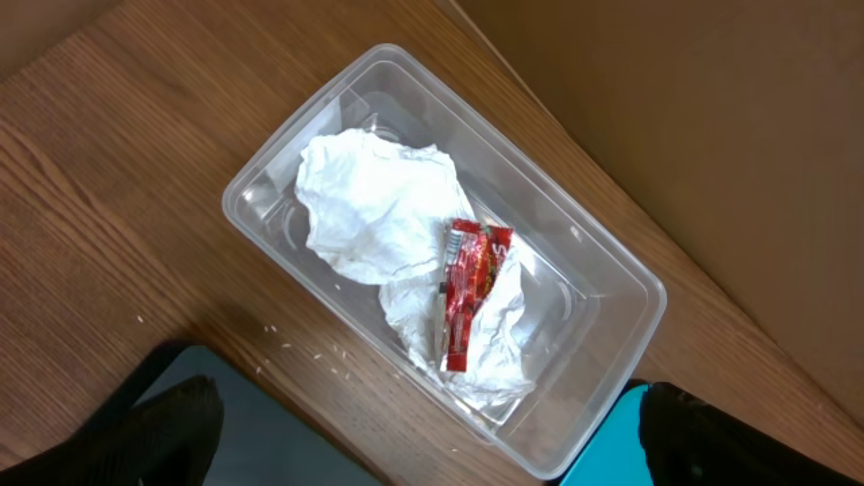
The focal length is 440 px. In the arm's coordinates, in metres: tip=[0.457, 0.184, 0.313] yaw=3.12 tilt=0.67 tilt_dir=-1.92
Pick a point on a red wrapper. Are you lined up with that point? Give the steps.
Red wrapper: at (478, 243)
Spot straight below the gripper: (344, 338)
Offset right in the picture ≈ 0.114 m
Offset up in the picture ≈ 0.086 m
Picture right, in the arm's axes = (cos(yaw), sin(yaw)) = (cos(3.12), sin(3.12)) = (-1.000, 0.022)
Picture up, in the arm's axes = (-sin(yaw), cos(yaw)) = (-0.022, -1.000)
Move = offset right × picture right + offset up × picture up = 0.114 × (-1.000, 0.022) + 0.086 × (-0.022, -1.000) = (-0.116, -0.083) m
New position = tip + move = (0.457, 0.184) + (-0.116, -0.083) = (0.341, 0.101) m
Distance to move = √((-0.116)² + (-0.083)²) = 0.143 m
Lined up (within 0.02 m)? 0.143 ≥ 0.02, so no
